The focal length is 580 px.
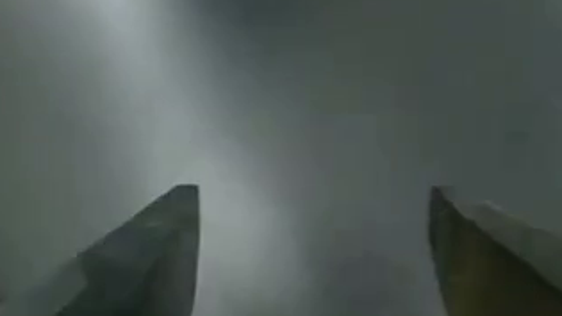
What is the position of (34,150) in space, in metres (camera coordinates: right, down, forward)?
(-0.129, -0.004, 0.302)

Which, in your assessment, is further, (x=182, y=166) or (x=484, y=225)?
(x=182, y=166)

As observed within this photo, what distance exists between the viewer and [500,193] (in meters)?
0.280

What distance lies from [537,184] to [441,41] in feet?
0.278

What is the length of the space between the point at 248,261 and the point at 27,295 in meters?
0.218

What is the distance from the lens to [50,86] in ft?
1.014

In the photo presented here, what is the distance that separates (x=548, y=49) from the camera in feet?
0.959

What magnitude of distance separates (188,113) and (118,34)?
6.1cm

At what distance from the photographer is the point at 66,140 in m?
0.302

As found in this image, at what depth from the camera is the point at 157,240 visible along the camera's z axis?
0.267 feet

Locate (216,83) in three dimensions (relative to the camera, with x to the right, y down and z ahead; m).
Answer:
(-0.034, -0.039, 0.302)

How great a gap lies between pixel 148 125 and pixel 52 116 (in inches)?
2.10

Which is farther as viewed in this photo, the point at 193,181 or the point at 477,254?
the point at 193,181

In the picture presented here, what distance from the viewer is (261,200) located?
11.34 inches

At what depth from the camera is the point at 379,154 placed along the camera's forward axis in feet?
0.946

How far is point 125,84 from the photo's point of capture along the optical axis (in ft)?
1.003

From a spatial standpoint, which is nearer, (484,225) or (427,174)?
(484,225)

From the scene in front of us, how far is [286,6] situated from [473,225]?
9.44 inches

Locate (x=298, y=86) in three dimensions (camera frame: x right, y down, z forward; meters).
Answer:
(0.009, -0.037, 0.298)

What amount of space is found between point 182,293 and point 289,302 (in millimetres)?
190

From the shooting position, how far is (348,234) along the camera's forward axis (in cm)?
28.2
